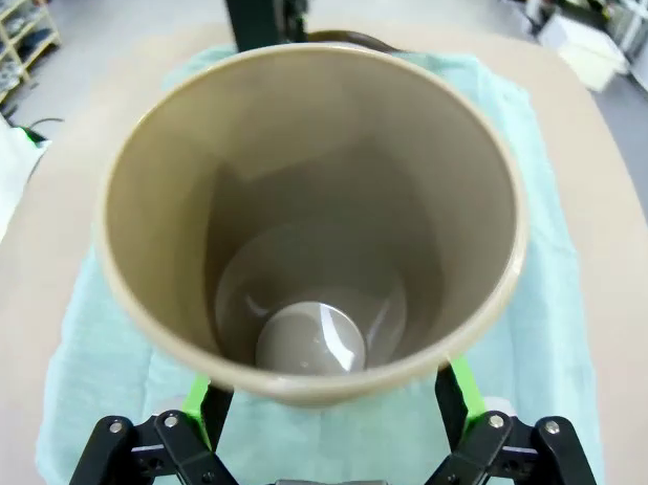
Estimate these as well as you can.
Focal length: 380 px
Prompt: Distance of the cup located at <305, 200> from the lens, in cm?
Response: Approximately 13.1 centimetres

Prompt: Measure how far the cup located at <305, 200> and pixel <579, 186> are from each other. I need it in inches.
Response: Approximately 10.6 inches

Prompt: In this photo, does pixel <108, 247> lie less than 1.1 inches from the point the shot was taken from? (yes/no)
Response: No

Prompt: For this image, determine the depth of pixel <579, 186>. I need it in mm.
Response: Approximately 275 millimetres

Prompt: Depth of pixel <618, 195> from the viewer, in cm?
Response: Approximately 27.1 centimetres

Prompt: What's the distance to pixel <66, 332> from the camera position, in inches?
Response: Approximately 8.7 inches

